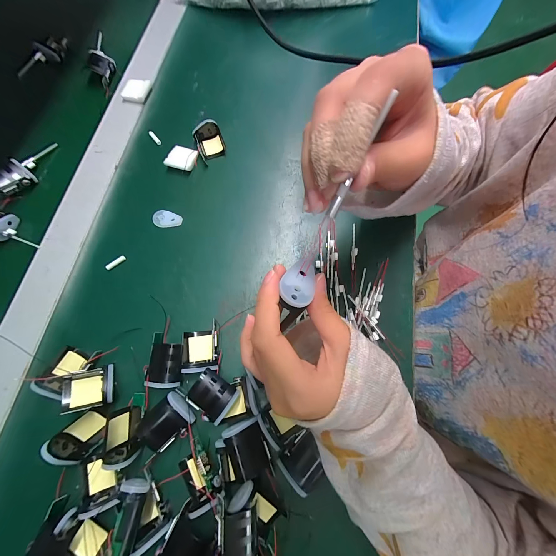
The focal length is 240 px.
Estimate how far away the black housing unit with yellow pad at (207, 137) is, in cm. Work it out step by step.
Edge pixels: (203, 120), (217, 157)
Actual span ≈ 5.3 cm
Span in pixels = √((217 - 203)² + (157 - 120)²) = 40 px
Depth = focal length × actual span / span in pixels = 240 × 5.3 / 40 = 31.8 cm
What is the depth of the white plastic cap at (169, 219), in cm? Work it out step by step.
Edge pixels: (152, 219), (182, 219)
Actual span ≈ 3.8 cm
Span in pixels = 182 - 152 = 30 px
Depth = focal length × actual span / span in pixels = 240 × 3.8 / 30 = 30.4 cm
